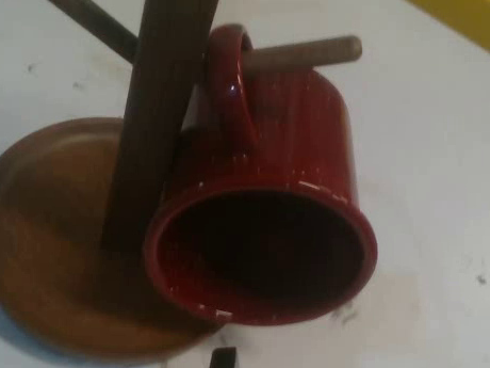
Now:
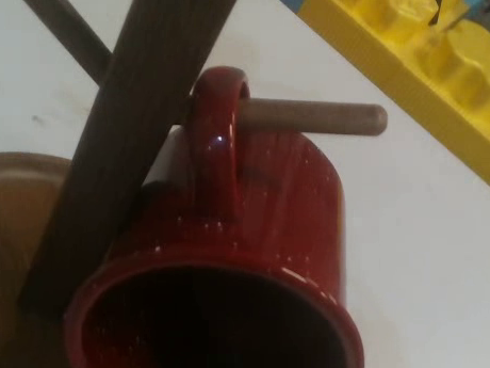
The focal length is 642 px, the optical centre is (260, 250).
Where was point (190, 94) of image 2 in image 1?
[202, 57]
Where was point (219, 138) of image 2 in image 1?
[231, 87]
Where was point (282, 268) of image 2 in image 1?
[299, 181]
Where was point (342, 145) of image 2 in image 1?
hidden
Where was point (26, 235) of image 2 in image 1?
[93, 188]
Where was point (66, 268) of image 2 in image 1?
[133, 209]
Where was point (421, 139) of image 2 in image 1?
[426, 26]
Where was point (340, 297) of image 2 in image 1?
[352, 194]
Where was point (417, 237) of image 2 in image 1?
[431, 123]
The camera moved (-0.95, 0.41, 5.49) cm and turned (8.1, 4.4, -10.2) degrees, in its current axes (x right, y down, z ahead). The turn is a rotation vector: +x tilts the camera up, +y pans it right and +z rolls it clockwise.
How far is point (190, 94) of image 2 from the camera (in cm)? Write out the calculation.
Same point in image 1: (202, 57)
Lens distortion: small
With the camera's turn undone = (202, 57) rotated by (-8.1, -4.4, 10.2) degrees = (181, 140)
Parallax in y = 140 − 94 = 46 px
Pixels from centre = 140 − 250 = -110 px
Depth = (focal length × move down − pixels from centre × move ahead) ÷ parallax = (642 × 0.41 − (-110) × 5.49) ÷ 46 = (263.22 − (-603.9)) ÷ 46 = 867.12 ÷ 46 = 18.9 cm
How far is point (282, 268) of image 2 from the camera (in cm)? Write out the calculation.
Same point in image 1: (299, 181)
Lens distortion: small
With the camera's turn undone = (299, 181) rotated by (-8.1, -4.4, 10.2) degrees = (253, 275)
Parallax in x = 253 − 282 = -29 px
Pixels from centre = 253 − 260 = -7 px
Depth = (focal length × move right − pixels from centre × move ahead) ÷ parallax = (642 × (-0.95) − (-7) × 5.49) ÷ (-29) = (-609.9 − (-38.43)) ÷ (-29) = -571.47 ÷ (-29) = 19.7 cm
